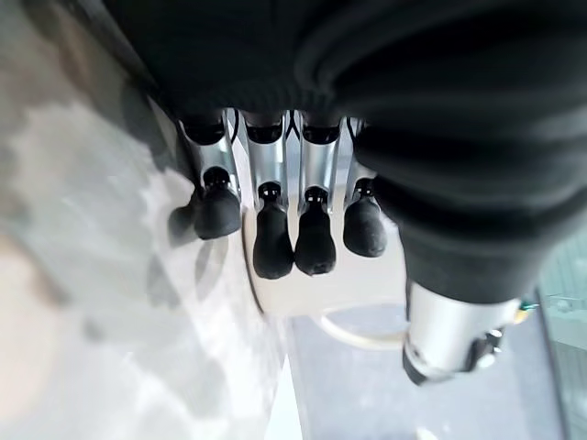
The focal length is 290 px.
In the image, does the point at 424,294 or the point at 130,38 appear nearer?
the point at 130,38

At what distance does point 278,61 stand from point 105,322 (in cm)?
6.8

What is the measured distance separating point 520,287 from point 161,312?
96mm

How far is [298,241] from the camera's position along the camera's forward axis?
0.125 m

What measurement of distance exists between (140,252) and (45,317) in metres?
0.030

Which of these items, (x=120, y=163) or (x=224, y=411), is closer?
(x=120, y=163)

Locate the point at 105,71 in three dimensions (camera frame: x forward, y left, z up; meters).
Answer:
(0.068, 0.046, 0.039)

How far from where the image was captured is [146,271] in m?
0.078

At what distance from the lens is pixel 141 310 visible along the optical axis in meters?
0.074

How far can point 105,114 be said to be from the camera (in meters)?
0.067

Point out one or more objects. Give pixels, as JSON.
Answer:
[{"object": "cup", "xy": [307, 296]}]

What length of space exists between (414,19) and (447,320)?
0.253ft

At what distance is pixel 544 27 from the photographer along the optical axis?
1.54 inches

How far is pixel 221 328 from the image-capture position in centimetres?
13.6

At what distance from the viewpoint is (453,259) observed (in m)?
0.070

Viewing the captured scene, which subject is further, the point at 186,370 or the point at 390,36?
the point at 186,370

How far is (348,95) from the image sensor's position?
63 mm

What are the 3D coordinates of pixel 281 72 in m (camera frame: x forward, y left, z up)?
(0.068, 0.004, 0.039)
